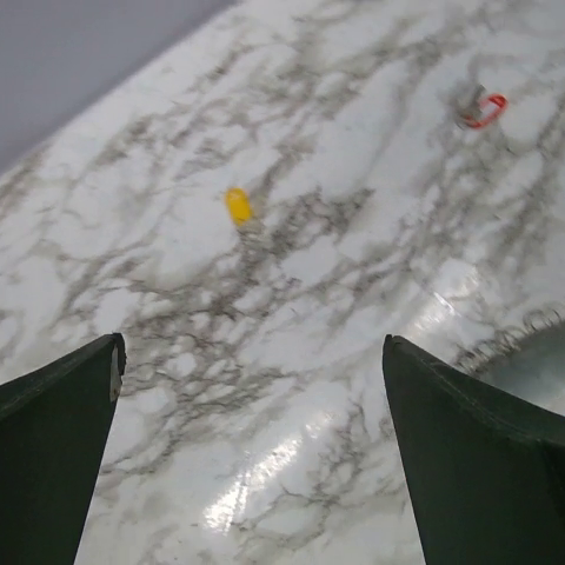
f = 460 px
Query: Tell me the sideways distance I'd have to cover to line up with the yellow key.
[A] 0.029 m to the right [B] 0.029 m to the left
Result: B
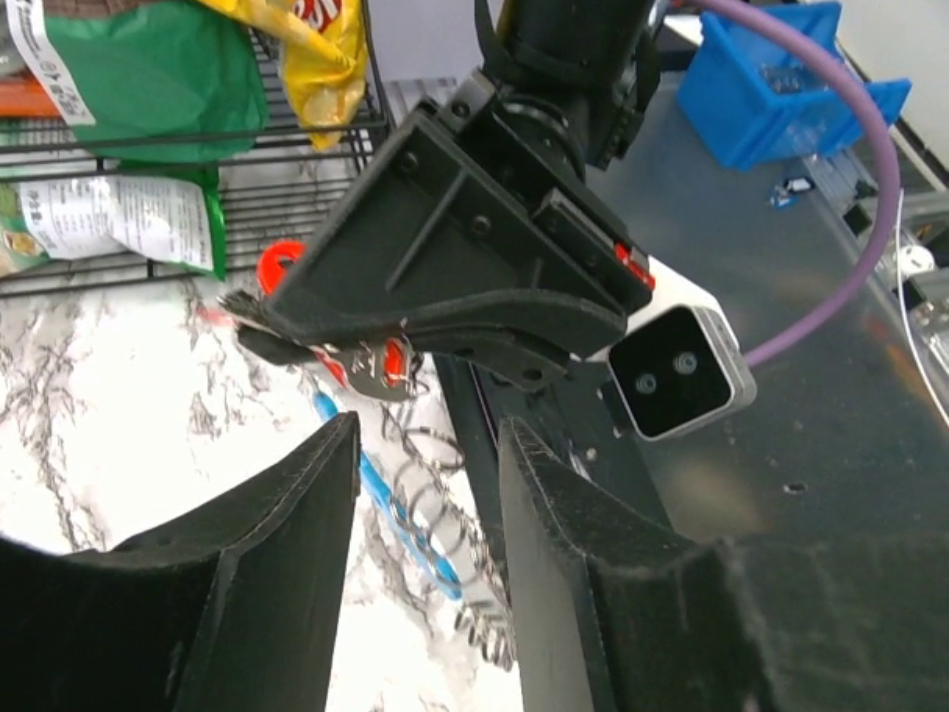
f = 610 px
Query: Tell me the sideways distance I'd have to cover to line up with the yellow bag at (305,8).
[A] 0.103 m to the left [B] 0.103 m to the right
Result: A
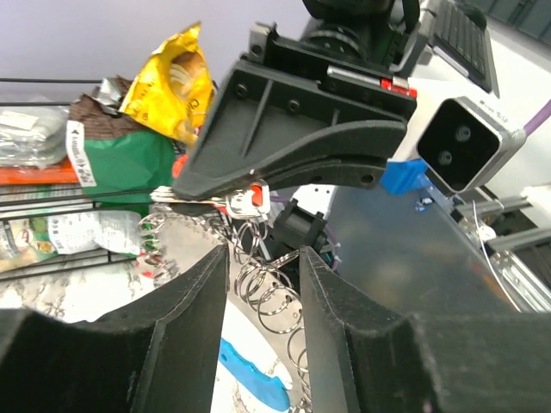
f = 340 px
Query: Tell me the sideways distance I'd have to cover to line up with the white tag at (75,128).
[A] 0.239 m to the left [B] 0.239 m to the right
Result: A
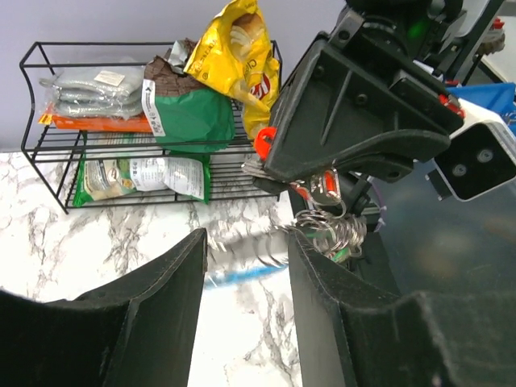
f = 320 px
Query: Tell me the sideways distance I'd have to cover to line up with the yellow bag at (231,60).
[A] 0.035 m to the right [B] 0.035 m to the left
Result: B
